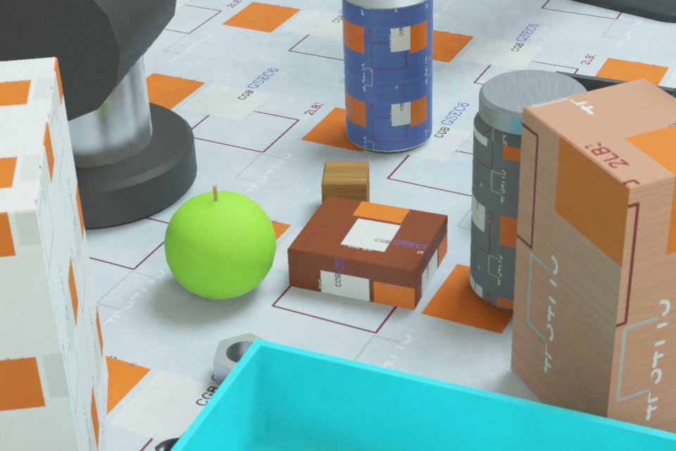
What's the depth of the spot at (432,282) in this frame? I need it in inches. Number only. 32.0
Give an estimate of the distance between the box near (368,251) and the spot at (410,246). I need it in inches. Number only. 1.0
How much farther than the box near (368,251) is the spot at (303,159) from the camera? I need it in inches. Number only. 6.5
How far into the scene is the spot at (410,246), counting from the camera? I need it in inches. Number only. 31.3
Verify: the spot at (472,435) has smaller depth from the camera than the spot at (429,298). True or false? True.
